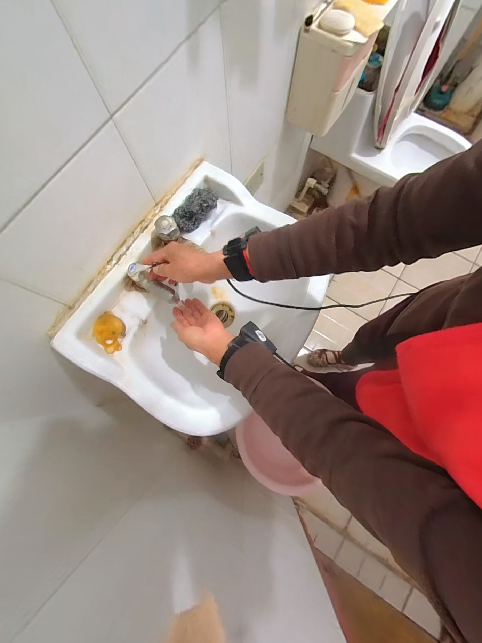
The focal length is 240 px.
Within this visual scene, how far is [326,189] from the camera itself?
1.250 metres

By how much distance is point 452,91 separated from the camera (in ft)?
4.827

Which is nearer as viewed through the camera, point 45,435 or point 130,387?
point 130,387

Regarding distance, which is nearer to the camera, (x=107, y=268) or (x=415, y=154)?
(x=107, y=268)

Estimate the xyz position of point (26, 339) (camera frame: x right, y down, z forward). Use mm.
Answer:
(-550, 47, 625)

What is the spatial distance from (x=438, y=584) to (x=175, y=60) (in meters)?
0.613

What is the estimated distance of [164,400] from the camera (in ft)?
1.441

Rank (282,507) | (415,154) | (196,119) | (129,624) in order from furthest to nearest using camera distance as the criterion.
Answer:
(415,154)
(282,507)
(196,119)
(129,624)

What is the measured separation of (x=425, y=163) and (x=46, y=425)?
178.6cm

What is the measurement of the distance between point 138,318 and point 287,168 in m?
1.155

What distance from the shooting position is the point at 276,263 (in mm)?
327

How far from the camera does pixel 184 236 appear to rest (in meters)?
0.518

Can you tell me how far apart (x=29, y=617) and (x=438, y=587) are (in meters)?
0.378

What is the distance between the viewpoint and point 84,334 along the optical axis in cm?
44.8

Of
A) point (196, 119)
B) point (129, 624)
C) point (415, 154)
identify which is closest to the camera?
point (129, 624)

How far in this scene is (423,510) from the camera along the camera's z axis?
166mm

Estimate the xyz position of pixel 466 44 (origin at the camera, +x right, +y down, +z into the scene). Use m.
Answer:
(1.329, -1.628, 1.433)

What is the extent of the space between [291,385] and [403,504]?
0.492 feet

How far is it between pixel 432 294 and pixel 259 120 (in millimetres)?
731

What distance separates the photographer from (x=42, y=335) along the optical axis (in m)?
0.655

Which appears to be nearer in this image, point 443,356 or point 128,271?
point 443,356

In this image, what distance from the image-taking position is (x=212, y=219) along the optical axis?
0.522 metres

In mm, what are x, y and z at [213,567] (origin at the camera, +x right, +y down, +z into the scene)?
(-51, 460, 455)
